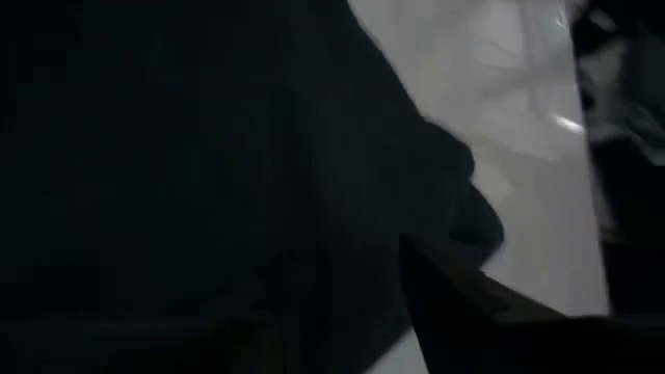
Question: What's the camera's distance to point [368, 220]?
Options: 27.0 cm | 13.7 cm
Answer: 13.7 cm

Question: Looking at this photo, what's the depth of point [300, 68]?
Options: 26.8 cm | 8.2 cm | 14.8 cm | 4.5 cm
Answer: 14.8 cm

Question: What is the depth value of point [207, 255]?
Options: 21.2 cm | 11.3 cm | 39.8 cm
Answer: 11.3 cm

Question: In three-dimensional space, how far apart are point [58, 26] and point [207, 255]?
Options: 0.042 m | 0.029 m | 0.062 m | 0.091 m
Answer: 0.091 m

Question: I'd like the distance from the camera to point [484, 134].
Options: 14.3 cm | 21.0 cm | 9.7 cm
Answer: 21.0 cm

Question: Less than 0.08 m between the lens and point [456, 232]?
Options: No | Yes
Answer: No

